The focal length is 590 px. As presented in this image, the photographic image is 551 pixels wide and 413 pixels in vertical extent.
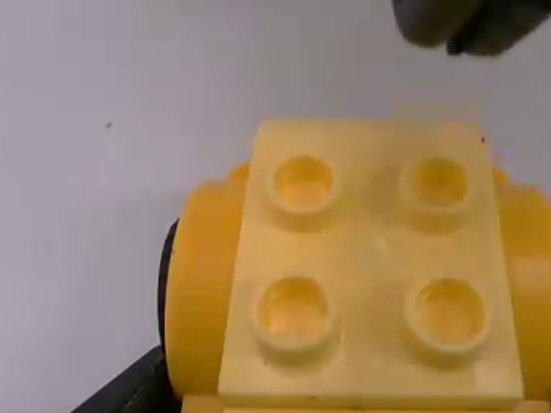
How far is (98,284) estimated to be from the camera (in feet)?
0.393

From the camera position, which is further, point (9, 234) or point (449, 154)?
point (9, 234)

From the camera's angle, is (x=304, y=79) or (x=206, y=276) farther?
(x=304, y=79)

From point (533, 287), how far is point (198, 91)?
0.311 ft

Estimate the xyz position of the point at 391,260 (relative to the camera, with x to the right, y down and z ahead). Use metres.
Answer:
(0.014, 0.006, 0.069)

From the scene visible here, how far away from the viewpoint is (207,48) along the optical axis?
0.152m

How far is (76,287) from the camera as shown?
0.120m

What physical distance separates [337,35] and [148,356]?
9.6cm

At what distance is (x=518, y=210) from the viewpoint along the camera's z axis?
0.081 metres

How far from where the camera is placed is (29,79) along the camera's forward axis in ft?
0.495

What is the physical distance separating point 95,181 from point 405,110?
0.071 meters

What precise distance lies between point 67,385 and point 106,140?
5.4 centimetres

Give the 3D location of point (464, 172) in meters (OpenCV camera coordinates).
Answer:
(0.024, -0.004, 0.072)

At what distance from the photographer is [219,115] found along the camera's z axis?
0.458 ft

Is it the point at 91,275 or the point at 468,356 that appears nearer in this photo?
the point at 468,356

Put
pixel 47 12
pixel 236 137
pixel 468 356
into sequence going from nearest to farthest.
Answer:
pixel 468 356
pixel 236 137
pixel 47 12

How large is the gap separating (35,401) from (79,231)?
0.109 feet

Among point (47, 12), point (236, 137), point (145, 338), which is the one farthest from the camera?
point (47, 12)

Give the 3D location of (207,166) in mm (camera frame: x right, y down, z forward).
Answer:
(-14, -9, 132)

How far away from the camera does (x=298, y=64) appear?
0.480 ft

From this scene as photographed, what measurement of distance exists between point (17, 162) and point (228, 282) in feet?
0.257

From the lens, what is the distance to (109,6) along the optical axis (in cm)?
16.4

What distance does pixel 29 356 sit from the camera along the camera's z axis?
4.47 inches
